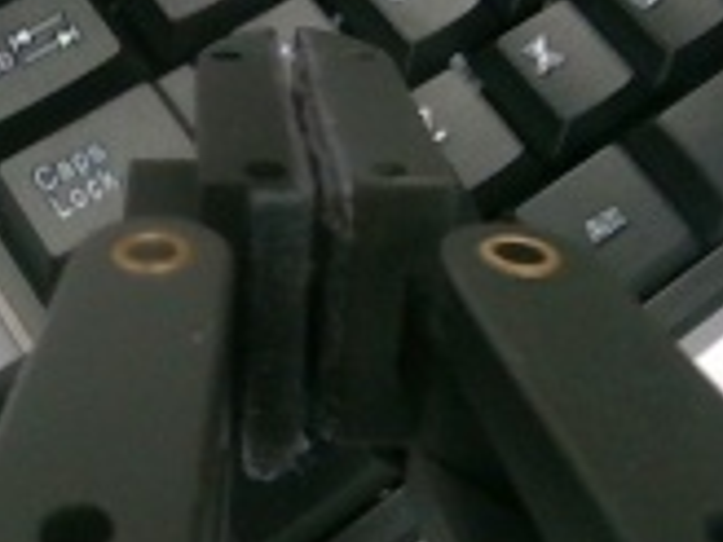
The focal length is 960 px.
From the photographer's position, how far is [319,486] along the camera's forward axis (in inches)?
4.07

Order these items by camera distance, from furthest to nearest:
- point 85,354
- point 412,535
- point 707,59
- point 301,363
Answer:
point 707,59 > point 412,535 > point 301,363 > point 85,354

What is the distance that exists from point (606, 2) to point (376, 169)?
6.6 centimetres

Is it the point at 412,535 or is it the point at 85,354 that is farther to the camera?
the point at 412,535

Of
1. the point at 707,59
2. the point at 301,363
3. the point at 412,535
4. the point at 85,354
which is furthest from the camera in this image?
the point at 707,59

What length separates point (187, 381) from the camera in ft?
0.199

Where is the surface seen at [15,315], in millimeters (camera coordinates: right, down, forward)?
(-39, 5, 105)

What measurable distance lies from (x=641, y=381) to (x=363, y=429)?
1.09 inches

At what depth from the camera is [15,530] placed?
4.9 cm

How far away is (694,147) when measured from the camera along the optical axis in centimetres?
12.5

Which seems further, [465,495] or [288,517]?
[288,517]

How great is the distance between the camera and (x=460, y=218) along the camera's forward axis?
0.082 meters

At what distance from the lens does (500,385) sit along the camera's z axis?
0.066 meters

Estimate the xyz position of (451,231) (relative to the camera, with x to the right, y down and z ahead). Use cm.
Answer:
(0.7, -0.3, 7.9)

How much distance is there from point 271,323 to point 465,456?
1.9cm

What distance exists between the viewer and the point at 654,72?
13.0 centimetres

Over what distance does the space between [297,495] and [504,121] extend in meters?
0.055

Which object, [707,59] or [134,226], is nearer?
[134,226]

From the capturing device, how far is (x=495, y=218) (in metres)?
0.123

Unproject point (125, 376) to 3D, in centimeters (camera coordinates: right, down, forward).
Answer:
(-1.5, 0.7, 6.1)

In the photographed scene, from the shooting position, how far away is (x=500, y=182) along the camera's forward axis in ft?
0.393

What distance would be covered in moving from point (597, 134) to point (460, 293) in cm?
6.3
